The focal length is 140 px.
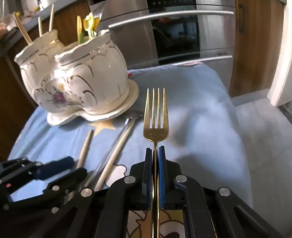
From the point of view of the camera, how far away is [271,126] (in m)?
0.634

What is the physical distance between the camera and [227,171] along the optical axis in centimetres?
11.6

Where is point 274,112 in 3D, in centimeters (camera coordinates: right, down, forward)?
(93.0, -4.8, 69.5)

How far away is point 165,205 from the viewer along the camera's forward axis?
67mm

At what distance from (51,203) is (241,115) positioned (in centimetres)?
98.2

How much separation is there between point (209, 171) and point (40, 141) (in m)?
0.280

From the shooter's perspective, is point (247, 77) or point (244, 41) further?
point (247, 77)

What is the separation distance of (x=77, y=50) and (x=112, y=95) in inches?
2.84

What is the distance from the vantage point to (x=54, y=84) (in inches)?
6.21

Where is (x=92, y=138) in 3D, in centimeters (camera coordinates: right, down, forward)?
(-7.7, 2.9, 19.1)

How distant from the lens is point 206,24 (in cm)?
44.0

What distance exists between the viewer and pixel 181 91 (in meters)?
0.212

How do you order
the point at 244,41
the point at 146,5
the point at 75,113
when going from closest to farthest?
the point at 75,113 < the point at 146,5 < the point at 244,41

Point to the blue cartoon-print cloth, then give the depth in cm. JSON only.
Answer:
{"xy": [196, 113], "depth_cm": 17.7}

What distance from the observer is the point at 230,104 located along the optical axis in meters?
0.177

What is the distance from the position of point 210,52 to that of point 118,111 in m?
0.560

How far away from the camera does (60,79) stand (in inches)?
5.93

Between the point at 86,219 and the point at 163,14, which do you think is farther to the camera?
the point at 163,14
